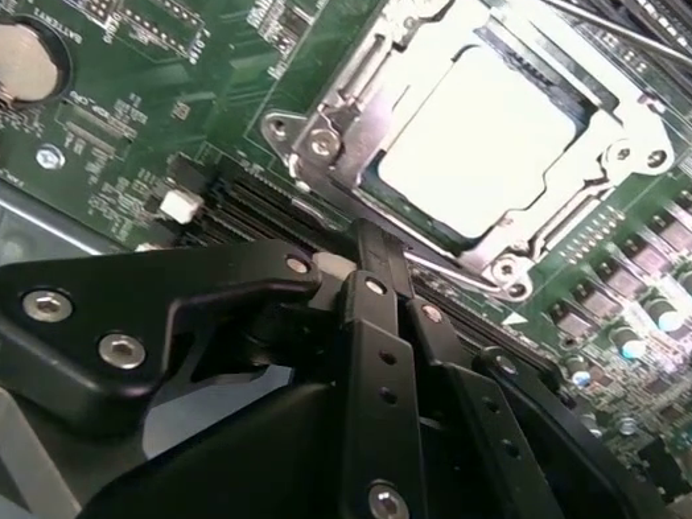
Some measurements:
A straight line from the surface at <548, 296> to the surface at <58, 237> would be 0.164 m long.
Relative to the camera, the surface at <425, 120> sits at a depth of 0.144 m.
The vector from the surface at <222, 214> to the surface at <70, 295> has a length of 0.088 m.
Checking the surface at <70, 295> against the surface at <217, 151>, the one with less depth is the surface at <70, 295>.
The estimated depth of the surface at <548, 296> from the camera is 0.181 m.
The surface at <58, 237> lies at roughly 0.164 m from the camera.
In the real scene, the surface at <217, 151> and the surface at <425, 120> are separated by 0.062 m, point to point.
